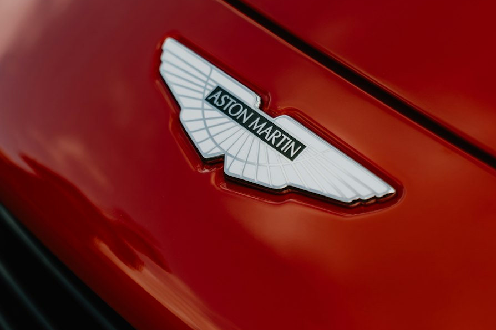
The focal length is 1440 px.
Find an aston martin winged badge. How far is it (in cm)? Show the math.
Pixel: (258, 134)
Opposite edges: (160, 71), (388, 197)
Span in pixels = sqrt((388 - 160)^2 + (197 - 71)^2) = 260 px
Physical span: about 11.3 cm
Depth = focal length * physical span / span in pixels = 1440 * 11.3 / 260 = 62.6 cm
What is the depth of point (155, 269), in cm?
61.7
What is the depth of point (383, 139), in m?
0.612
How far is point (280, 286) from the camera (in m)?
0.589
